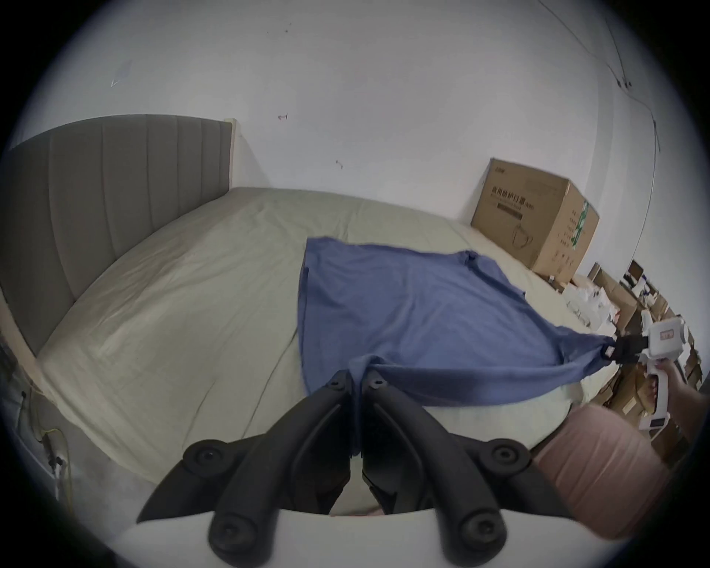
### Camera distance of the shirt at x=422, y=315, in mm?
Estimated at 339 mm.

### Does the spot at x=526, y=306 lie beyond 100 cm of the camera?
no

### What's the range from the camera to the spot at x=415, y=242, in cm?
Its depth is about 64.0 cm.

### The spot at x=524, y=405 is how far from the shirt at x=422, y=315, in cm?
Approximately 22.9 cm.

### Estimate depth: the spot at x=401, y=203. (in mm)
The depth is 1152 mm.

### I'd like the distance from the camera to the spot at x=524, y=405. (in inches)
Roughly 8.4 in from the viewpoint.

